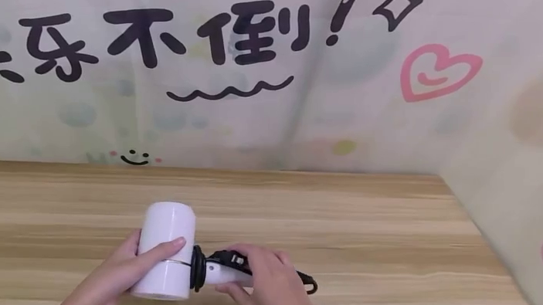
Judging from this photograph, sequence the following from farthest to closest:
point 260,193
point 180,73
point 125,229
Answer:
1. point 260,193
2. point 125,229
3. point 180,73

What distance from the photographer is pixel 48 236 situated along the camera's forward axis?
550 mm

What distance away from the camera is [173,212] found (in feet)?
1.445

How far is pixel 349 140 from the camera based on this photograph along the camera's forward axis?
0.768m

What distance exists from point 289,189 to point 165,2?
0.436 meters

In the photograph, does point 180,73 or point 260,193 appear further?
point 260,193

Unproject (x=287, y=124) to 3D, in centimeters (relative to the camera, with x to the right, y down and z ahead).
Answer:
(2.7, -5.4, 67.2)

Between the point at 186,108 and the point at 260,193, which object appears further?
the point at 260,193

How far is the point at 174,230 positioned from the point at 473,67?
1.800 feet

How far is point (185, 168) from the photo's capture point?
27.90 inches

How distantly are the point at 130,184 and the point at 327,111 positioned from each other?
0.383 m

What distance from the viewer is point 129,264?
0.370 m

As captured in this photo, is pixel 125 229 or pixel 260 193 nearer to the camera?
pixel 125 229

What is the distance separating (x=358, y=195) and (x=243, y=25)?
0.442m

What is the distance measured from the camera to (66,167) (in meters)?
0.650

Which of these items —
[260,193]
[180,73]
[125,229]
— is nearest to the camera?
[180,73]

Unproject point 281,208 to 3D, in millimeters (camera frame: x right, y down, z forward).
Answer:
(16, 111, 684)

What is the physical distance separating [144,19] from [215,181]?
0.347 metres

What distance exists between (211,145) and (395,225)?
0.366 metres

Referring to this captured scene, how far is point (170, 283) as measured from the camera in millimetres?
404

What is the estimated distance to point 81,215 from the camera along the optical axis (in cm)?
58.3

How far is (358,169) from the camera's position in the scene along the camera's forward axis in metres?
0.843

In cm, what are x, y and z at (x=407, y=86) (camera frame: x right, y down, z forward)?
(22.5, -12.4, 67.4)
